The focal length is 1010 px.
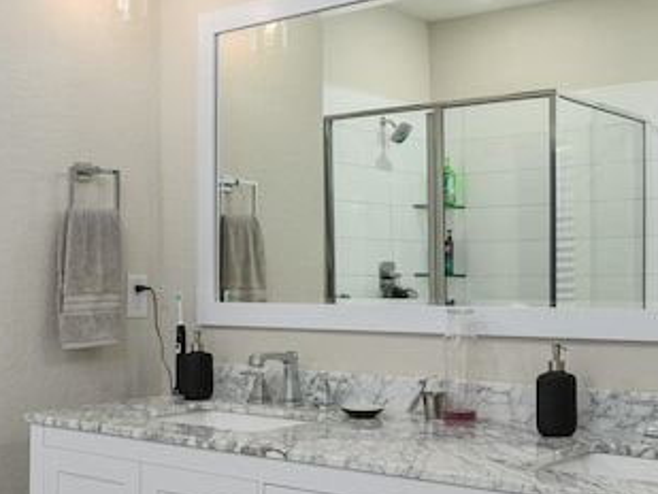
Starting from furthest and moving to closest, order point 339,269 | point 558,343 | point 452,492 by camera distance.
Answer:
point 339,269 > point 558,343 > point 452,492

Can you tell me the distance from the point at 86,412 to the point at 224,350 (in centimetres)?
53

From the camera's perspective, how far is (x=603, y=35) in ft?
7.25

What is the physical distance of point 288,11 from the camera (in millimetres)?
2732

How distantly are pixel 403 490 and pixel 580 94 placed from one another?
3.19 feet

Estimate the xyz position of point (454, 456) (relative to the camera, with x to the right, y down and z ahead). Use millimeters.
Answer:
(230, 386, 1865)

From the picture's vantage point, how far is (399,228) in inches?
98.6

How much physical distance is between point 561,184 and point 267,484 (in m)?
0.92

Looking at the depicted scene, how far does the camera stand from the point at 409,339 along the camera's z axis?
2.49 m

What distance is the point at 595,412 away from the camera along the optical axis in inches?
85.4

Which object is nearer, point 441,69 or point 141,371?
point 441,69

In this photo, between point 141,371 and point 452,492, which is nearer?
point 452,492

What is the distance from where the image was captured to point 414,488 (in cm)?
177

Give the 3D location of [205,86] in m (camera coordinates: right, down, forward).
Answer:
(-0.35, -0.46, 2.89)

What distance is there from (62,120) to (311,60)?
27.3 inches

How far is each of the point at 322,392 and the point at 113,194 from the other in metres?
0.83

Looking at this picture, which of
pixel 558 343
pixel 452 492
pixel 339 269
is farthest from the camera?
pixel 339 269

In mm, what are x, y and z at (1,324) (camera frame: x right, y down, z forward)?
(-837, 198, 2549)

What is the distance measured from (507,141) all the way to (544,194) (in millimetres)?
152

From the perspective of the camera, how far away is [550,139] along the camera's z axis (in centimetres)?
228

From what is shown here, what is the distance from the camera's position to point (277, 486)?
196cm

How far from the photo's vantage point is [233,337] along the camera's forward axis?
284 cm

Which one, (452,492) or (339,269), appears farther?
(339,269)
